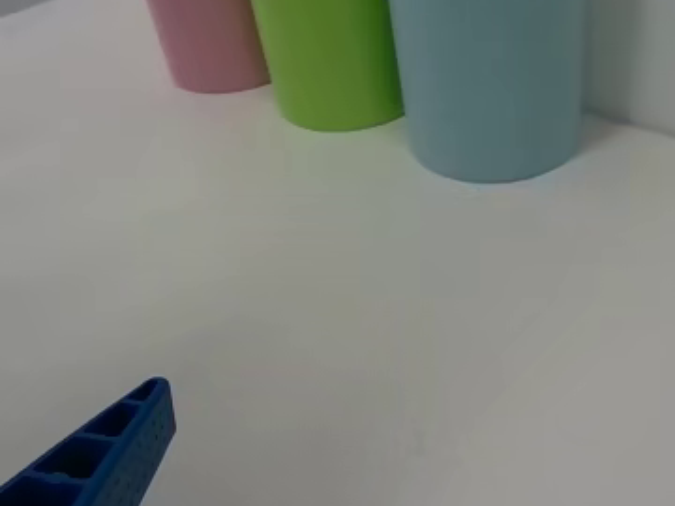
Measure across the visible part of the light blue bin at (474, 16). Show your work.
Actual span ≈ 14.1 cm
Opposite edges: (392, 16), (582, 16)
Apparent span = 582 - 392 = 190 px
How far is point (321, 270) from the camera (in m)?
0.516
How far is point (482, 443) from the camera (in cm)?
38.8
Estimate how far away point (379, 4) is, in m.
0.619
